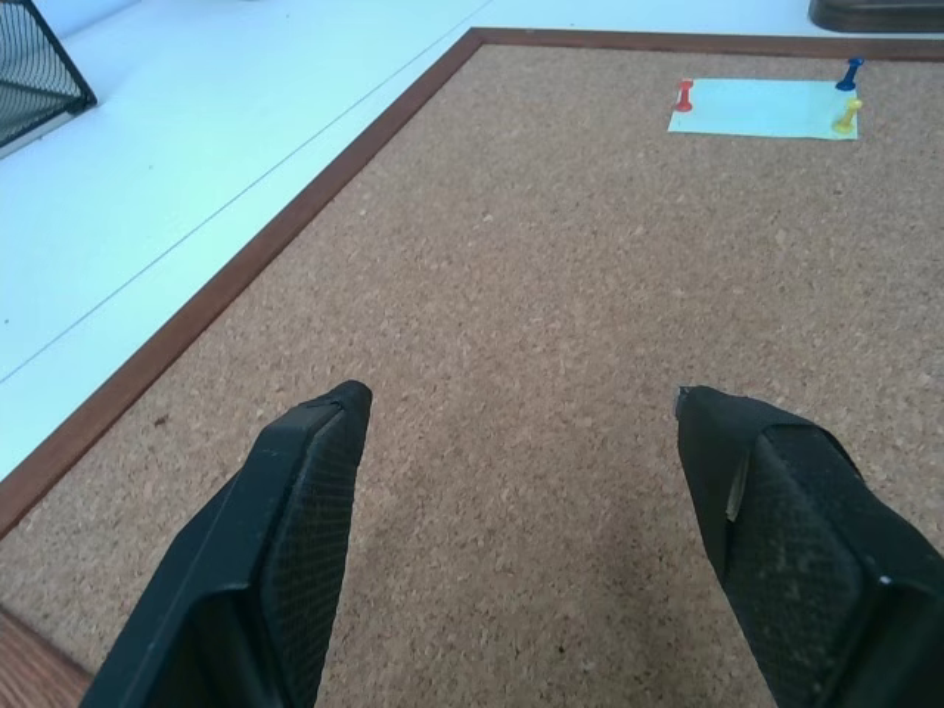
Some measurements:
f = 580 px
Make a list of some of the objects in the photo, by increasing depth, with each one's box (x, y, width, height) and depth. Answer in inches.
cork board: [0, 46, 944, 659]; 8.5 in
yellow push pin: [833, 99, 30, 35]; 9.6 in
light blue paper: [668, 78, 189, 62]; 10.4 in
red push pin: [674, 80, 19, 32]; 11.0 in
black mesh basket: [0, 0, 96, 155]; 15.6 in

